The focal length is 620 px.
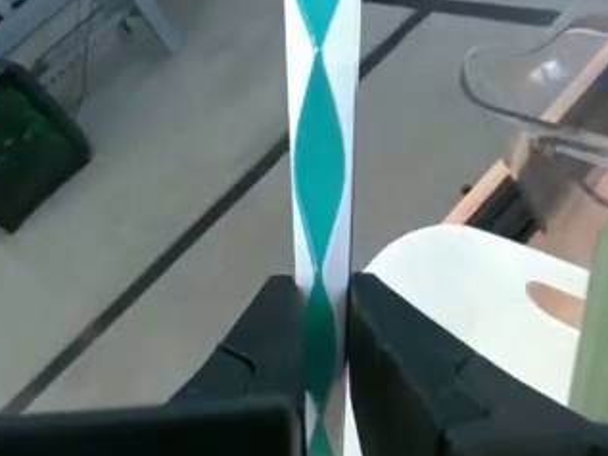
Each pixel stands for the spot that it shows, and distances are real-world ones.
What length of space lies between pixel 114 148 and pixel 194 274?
102.0 centimetres

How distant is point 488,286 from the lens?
0.203m

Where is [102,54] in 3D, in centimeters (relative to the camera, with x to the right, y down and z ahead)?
(-111.9, -96.4, 336.5)

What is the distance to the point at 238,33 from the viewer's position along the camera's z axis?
2.745 m

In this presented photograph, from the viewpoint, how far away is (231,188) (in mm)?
2008

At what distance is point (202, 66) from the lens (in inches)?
106.45

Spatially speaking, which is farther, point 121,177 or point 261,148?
point 121,177

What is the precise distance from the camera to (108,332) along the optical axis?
5.967 ft

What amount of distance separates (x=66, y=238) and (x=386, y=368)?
2.367m

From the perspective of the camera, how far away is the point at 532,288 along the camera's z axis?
20.6 cm

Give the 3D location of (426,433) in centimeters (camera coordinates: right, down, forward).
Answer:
(1.2, 2.1, 6.4)

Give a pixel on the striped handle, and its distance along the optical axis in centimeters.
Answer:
(319, 278), 9.4 centimeters

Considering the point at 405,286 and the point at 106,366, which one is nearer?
the point at 405,286

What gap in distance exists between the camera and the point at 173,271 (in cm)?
186.9

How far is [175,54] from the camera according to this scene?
114.80 inches

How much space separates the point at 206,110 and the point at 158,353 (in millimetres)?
1097

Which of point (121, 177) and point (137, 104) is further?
point (137, 104)
